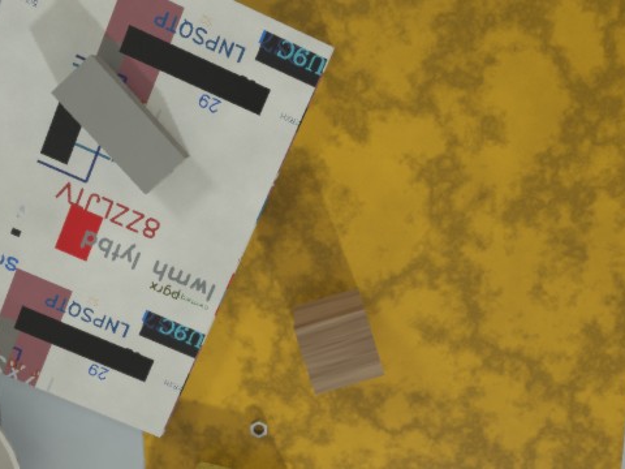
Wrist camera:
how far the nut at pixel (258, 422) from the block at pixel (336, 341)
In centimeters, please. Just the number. 8.4
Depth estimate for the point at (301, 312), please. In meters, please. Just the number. 0.364
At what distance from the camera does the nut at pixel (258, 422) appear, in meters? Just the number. 0.386
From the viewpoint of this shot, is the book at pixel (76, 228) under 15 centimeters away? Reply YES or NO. NO.
